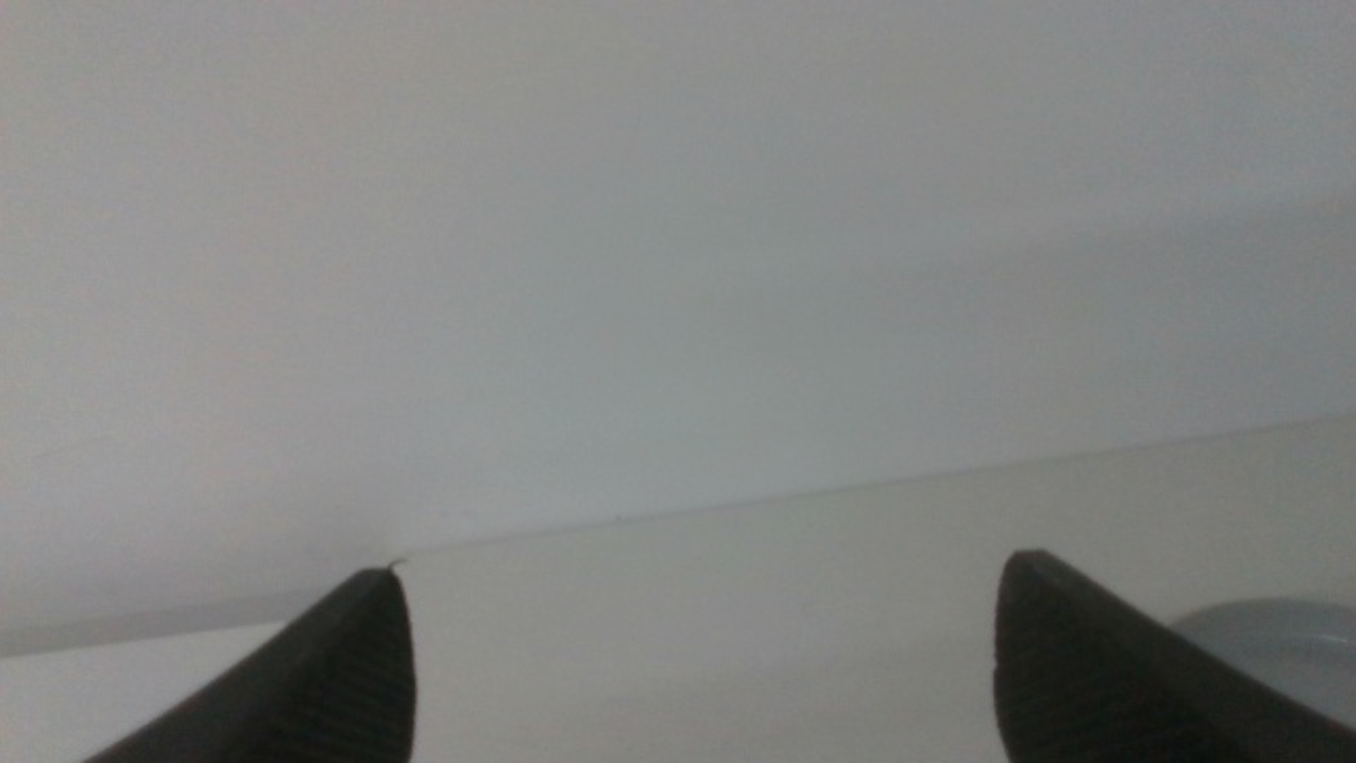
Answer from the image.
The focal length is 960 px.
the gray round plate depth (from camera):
0.518 m
